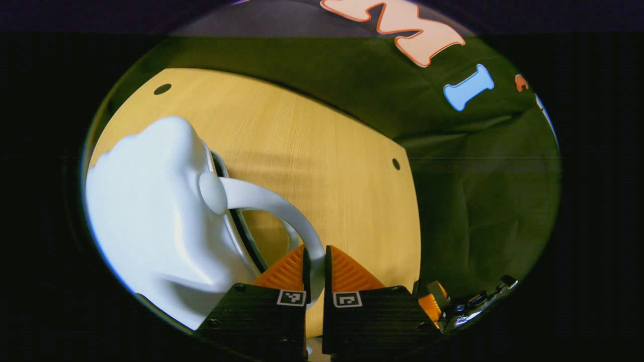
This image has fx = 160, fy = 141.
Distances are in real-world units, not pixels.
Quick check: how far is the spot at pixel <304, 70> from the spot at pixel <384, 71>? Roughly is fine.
22 cm.
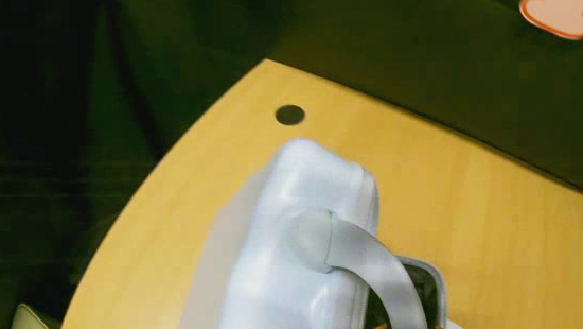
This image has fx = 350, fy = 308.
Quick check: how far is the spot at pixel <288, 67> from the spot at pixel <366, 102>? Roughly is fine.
19 cm.
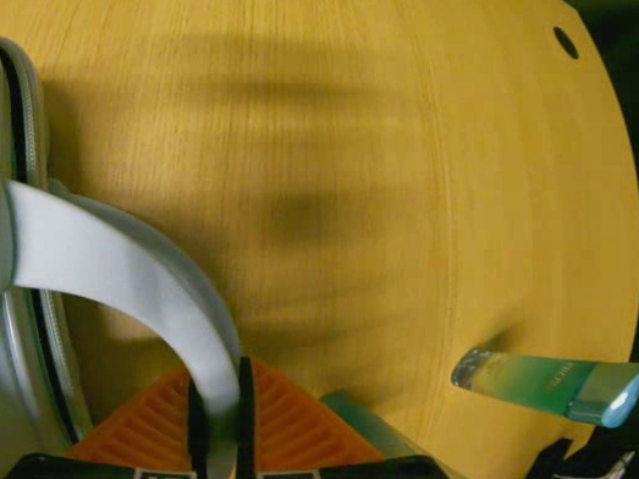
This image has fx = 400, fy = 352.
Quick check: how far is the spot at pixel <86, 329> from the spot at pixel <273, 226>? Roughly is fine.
12 cm.
